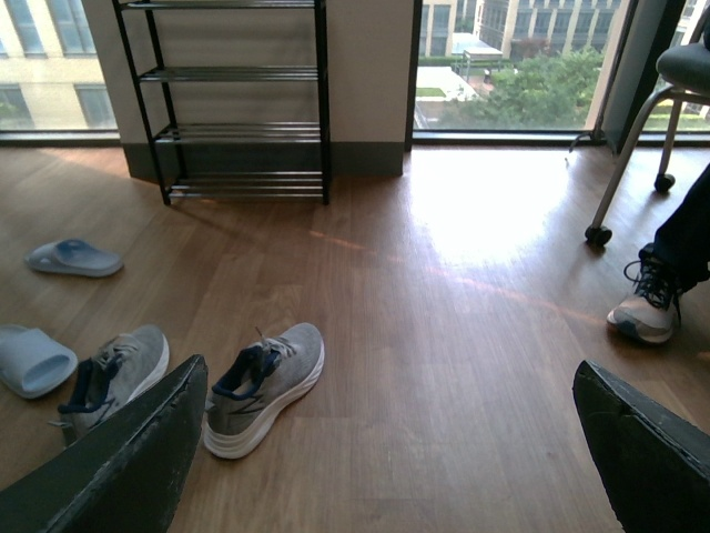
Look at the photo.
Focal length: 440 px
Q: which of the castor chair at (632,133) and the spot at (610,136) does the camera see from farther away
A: The spot at (610,136)
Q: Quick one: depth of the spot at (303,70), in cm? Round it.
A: 128 cm
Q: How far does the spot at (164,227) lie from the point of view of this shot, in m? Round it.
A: 1.23 m
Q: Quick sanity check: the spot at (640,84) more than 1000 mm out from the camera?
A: Yes
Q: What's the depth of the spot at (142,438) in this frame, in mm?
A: 72 mm
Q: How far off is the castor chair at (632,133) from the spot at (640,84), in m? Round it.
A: 0.88 m
